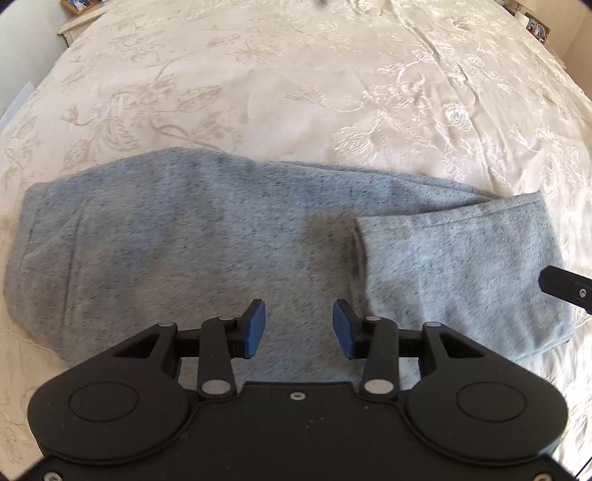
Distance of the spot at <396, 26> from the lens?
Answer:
41.8 cm
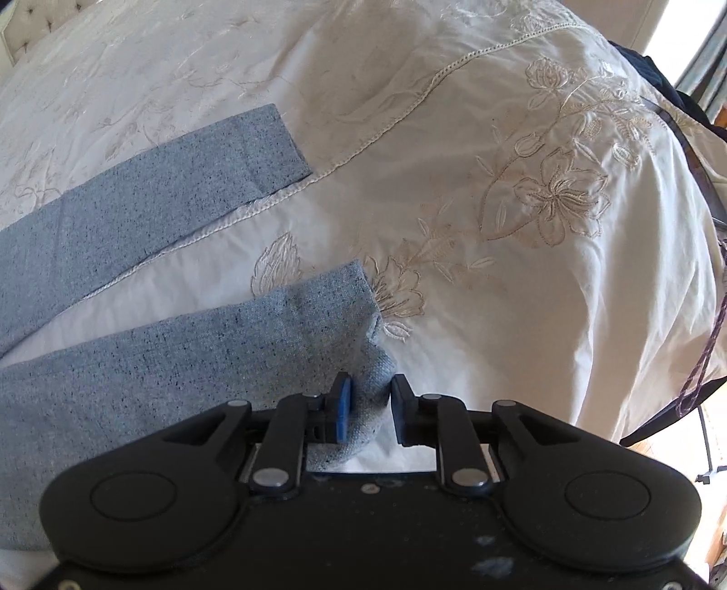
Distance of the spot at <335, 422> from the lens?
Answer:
9.5 cm
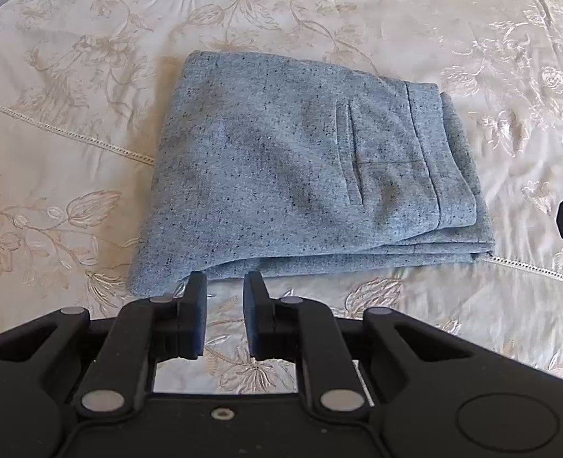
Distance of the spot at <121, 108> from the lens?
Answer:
38.4 cm
